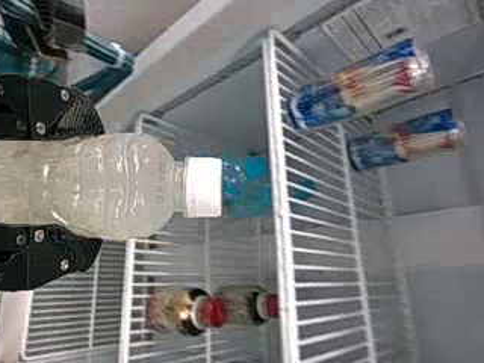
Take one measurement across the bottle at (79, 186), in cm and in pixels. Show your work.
Real size ~ 4.3 cm
Opposite edges: (79, 139), (79, 233)
Apparent size = 233 - 139 = 94 px
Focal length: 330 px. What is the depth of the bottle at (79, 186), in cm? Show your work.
Distance = focal length * real size / apparent size = 330 * 4.3 / 94 = 15.1 cm
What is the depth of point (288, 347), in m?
0.29
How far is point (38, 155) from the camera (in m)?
0.14
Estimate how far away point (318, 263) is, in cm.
64.0
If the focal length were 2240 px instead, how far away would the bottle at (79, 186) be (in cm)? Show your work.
Distance = focal length * real size / apparent size = 2240 * 4.3 / 94 = 102.5 cm
